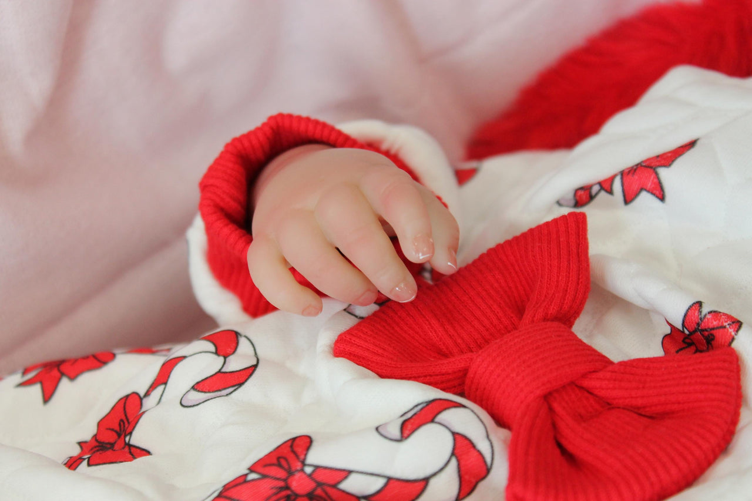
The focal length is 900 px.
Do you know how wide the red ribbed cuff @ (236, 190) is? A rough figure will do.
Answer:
Close to 5 cm.
